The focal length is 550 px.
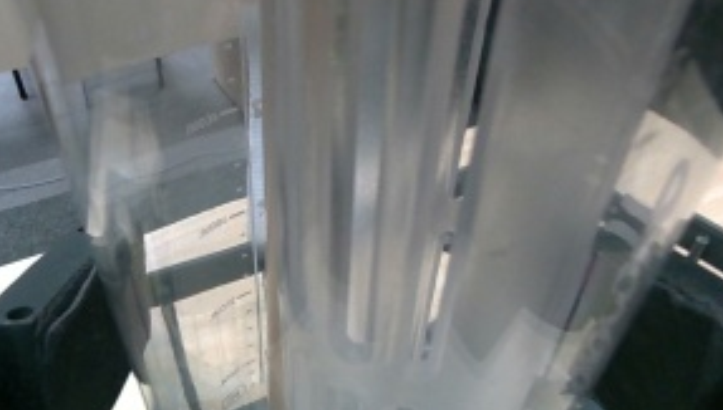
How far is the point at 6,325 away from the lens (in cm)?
5.9

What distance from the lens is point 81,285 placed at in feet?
0.239

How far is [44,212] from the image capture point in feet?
4.338

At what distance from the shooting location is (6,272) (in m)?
0.265

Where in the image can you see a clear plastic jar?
(424, 189)

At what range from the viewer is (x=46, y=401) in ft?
0.206

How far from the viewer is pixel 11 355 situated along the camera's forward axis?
6.0 cm

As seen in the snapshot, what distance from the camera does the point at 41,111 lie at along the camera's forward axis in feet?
5.687

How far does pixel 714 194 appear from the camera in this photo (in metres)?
0.351
